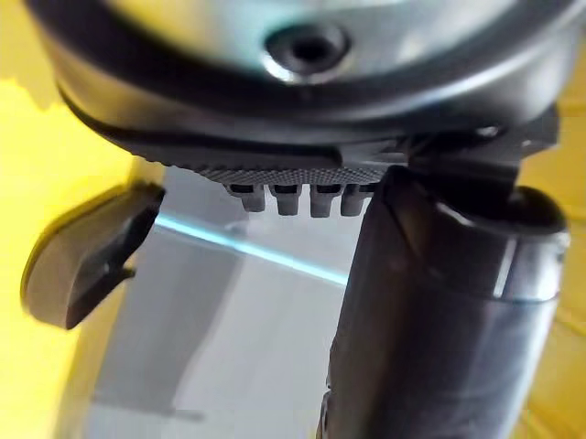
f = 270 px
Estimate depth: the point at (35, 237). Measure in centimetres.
About 23.0 cm
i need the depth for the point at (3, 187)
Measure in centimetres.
About 17.4 cm
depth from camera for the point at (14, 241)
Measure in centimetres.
About 20.2 cm
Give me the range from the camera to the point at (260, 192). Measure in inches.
About 4.3 in
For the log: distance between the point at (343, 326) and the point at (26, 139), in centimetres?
About 24.5 cm
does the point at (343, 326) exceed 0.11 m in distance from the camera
No
